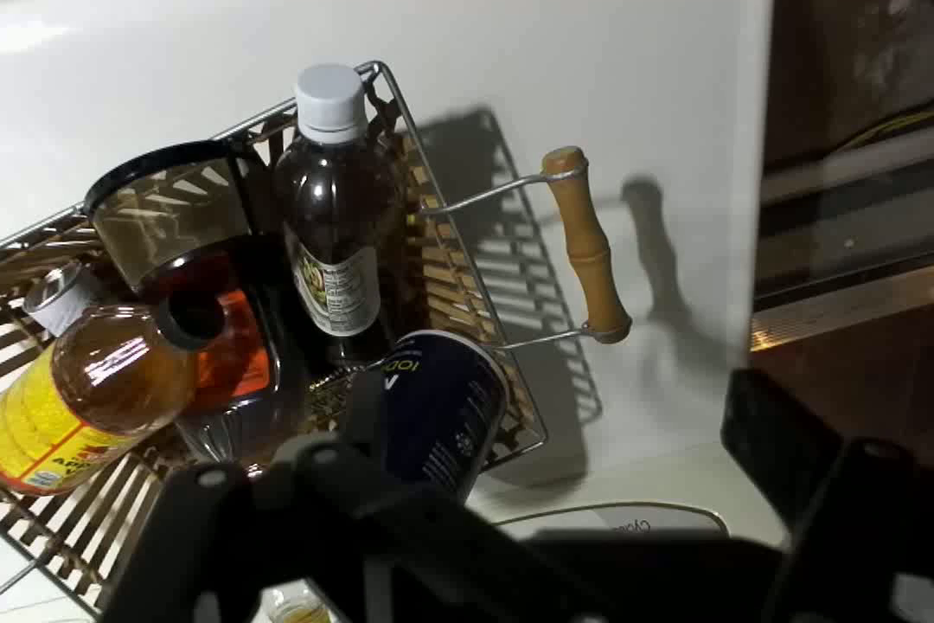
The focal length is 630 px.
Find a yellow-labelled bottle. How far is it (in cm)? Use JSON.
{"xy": [103, 390], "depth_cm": 30.9}
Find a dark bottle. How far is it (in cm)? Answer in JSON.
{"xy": [337, 189], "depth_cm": 29.5}
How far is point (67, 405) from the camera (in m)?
0.309
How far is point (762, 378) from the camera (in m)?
0.148
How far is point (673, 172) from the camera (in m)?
0.446
